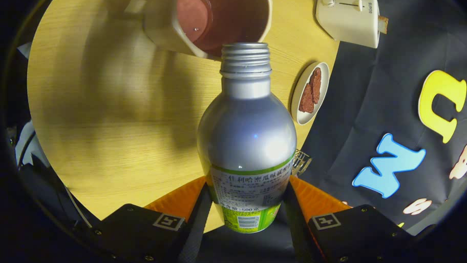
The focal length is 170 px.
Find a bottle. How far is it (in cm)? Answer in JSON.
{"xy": [247, 129], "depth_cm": 8.1}
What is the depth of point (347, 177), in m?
0.643
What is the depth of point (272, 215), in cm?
12.2
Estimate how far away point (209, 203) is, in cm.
11.8
